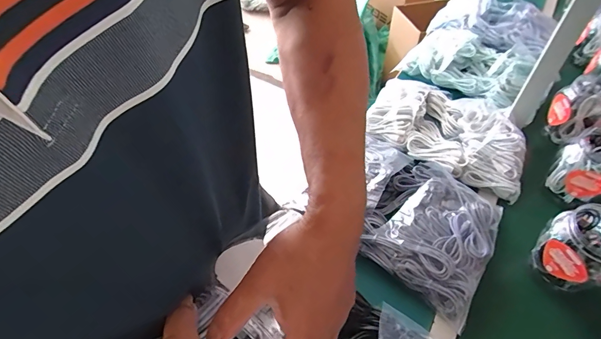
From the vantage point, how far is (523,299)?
0.65 metres

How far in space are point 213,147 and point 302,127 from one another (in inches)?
4.00

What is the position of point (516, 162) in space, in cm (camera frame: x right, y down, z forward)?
(44.3, -1.5, 71.7)

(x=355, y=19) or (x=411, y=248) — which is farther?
(x=411, y=248)

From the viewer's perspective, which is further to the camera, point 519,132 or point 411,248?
point 519,132

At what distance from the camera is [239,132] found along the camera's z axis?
292 mm

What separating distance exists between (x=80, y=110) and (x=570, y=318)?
747 millimetres

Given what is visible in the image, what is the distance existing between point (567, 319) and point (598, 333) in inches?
1.78

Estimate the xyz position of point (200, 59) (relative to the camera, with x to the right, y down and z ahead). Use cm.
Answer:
(-6.2, -6.8, 22.7)

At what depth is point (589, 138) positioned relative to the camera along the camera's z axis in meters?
0.66

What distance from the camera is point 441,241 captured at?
1.981ft

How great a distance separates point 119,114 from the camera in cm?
19.3

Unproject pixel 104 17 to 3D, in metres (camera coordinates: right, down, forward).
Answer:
(-0.088, -0.069, 0.168)

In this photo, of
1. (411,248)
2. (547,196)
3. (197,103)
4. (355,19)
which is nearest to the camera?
(197,103)

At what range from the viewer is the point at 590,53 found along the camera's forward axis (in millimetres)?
963

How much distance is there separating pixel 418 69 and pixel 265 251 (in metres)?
0.83

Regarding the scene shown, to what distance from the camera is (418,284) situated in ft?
1.92

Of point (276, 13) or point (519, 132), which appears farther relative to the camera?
point (519, 132)

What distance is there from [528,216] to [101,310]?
735 millimetres

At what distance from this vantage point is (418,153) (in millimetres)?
754

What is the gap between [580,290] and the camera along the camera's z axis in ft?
1.92

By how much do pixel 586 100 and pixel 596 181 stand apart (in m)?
0.20

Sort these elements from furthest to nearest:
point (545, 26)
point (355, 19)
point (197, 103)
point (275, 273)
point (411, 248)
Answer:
point (545, 26), point (411, 248), point (355, 19), point (275, 273), point (197, 103)
